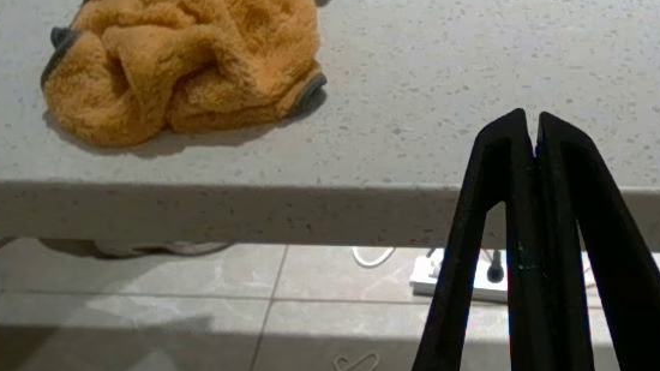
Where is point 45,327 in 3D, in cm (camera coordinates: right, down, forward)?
(-51.4, 26.2, 155.2)

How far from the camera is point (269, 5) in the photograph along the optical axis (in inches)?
15.81

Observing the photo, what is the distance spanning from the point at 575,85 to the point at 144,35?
20.7cm

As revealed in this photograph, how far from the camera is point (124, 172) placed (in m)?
0.37

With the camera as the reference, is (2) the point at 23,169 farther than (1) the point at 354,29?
No

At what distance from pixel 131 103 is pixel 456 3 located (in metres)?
0.19

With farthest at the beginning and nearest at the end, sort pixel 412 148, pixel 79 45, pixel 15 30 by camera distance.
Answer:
pixel 15 30
pixel 79 45
pixel 412 148

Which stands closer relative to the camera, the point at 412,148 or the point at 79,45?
the point at 412,148

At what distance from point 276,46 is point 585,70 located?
0.512 feet

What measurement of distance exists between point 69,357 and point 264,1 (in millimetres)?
1233

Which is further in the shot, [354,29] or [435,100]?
[354,29]

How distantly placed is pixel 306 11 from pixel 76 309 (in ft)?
4.24

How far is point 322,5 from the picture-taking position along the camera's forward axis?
464 mm

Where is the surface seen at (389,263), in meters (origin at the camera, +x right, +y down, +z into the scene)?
(0.122, 0.150, 1.505)

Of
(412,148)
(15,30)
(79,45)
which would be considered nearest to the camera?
(412,148)

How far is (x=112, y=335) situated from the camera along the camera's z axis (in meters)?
1.51

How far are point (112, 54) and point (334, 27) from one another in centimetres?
12.1

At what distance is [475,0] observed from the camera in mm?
449

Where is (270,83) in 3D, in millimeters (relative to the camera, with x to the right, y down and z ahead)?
(-25, -48, 376)

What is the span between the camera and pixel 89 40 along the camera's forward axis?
1.326 feet

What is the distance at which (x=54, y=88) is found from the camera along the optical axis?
399 millimetres

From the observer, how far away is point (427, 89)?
390 millimetres

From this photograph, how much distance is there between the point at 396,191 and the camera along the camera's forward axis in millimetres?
339
